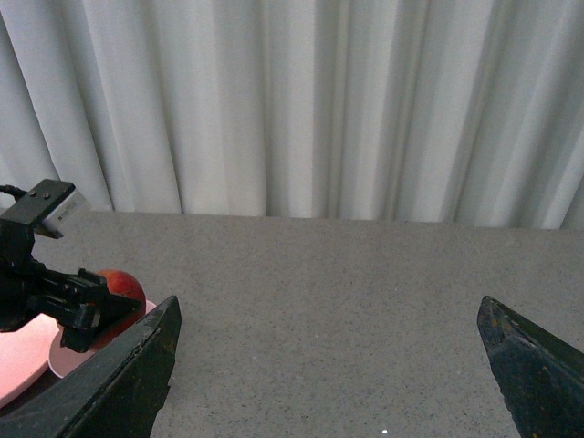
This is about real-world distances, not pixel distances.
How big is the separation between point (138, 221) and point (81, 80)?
0.890 feet

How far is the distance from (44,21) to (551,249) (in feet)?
3.038

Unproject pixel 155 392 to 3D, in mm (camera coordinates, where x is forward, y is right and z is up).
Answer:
(85, -32, -40)

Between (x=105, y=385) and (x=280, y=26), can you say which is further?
(x=280, y=26)

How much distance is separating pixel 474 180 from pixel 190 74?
571 millimetres

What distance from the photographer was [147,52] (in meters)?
0.586

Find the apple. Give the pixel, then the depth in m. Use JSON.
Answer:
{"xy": [119, 285], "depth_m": 0.361}

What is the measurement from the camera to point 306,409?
37.8 cm

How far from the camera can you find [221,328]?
18.75 inches

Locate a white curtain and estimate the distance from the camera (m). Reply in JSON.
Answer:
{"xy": [310, 101], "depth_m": 0.614}

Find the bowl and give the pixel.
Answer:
[68, 359]

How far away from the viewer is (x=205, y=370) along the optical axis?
1.382ft

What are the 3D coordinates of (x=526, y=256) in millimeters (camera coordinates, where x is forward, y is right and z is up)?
(625, 407, -58)

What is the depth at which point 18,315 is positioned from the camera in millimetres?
273

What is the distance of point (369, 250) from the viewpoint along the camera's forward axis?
2.108 ft

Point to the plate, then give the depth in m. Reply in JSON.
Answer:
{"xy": [18, 359], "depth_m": 0.421}

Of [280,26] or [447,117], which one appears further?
[447,117]

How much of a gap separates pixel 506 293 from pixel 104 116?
2.404 ft

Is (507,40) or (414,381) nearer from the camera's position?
(414,381)

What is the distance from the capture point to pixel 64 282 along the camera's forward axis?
0.290 metres

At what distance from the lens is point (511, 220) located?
2.411 ft
